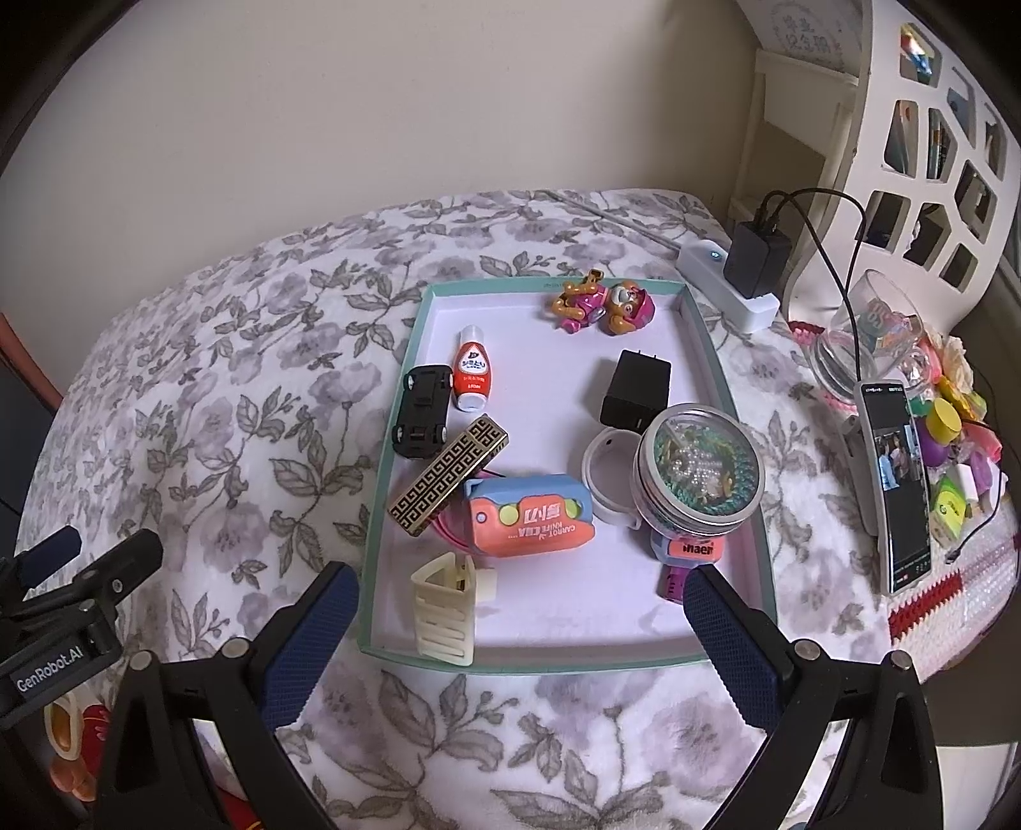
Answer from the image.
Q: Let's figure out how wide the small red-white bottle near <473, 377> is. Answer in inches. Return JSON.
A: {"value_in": 1.1}
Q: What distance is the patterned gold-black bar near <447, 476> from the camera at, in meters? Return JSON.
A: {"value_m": 0.219}
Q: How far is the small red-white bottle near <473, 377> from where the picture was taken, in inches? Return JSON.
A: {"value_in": 10.7}
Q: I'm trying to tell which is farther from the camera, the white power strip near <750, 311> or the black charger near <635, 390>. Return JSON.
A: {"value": "white power strip"}
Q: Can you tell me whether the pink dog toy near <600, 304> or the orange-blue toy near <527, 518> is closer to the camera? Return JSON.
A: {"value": "orange-blue toy"}
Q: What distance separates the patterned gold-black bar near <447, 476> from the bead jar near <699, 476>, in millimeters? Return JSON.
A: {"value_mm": 135}
